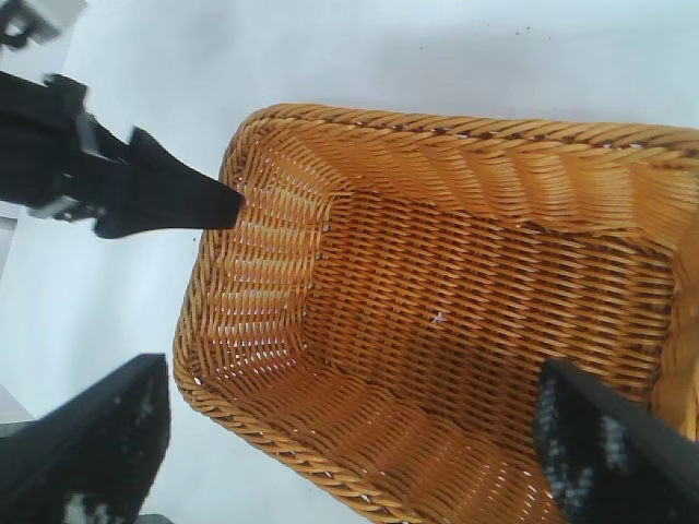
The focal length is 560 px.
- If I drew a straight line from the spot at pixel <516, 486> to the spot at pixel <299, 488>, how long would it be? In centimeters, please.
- Around 15.2 centimeters.
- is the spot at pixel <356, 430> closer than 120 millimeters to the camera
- no
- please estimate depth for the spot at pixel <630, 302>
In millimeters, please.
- Estimated at 277 millimeters.
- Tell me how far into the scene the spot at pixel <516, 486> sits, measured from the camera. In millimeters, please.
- Approximately 268 millimeters.
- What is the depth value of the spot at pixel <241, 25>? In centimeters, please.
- I'd estimate 48.2 centimeters.
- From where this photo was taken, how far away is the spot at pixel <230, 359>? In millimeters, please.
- Roughly 343 millimeters from the viewpoint.
